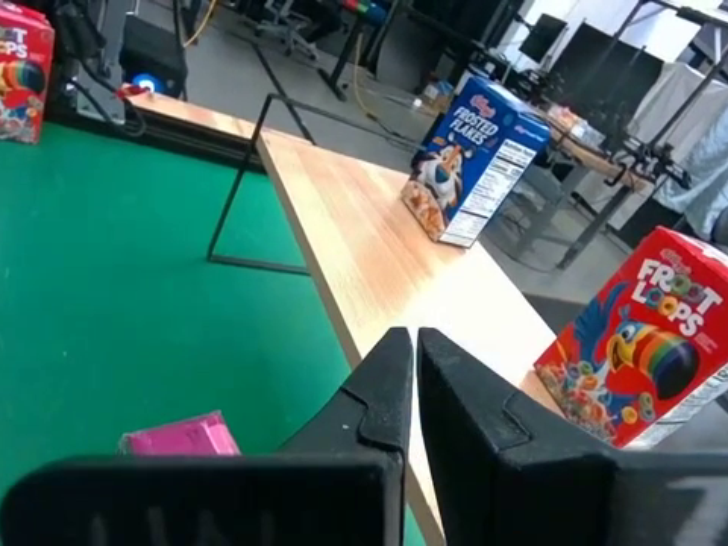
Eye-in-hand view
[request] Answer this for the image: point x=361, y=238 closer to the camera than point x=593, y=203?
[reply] yep
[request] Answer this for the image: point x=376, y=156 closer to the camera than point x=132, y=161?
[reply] nope
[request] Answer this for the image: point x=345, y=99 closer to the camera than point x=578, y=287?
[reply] nope
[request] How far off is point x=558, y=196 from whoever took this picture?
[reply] 3.21 m
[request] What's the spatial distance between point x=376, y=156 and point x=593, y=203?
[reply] 1.73 m
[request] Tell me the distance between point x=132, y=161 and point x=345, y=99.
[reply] 3.75 m
